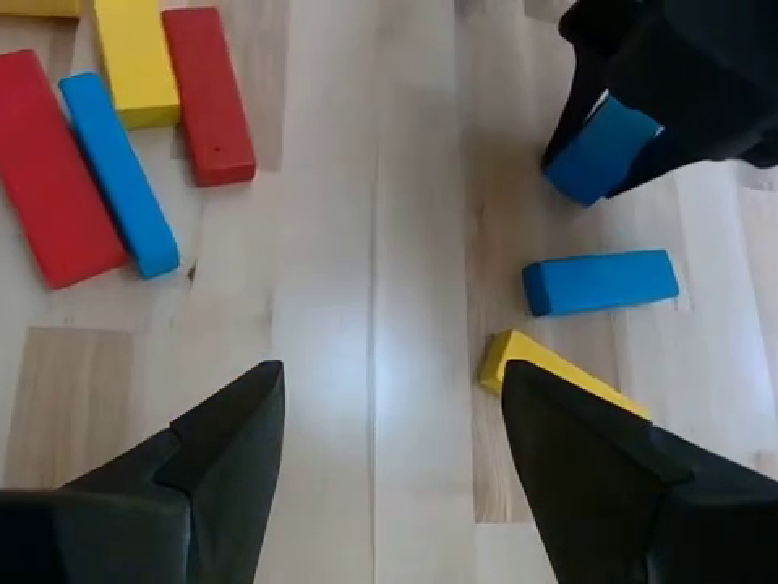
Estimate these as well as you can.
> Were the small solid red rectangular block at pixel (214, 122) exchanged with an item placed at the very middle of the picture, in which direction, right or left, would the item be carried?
left
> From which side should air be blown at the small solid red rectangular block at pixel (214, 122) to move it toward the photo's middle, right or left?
left
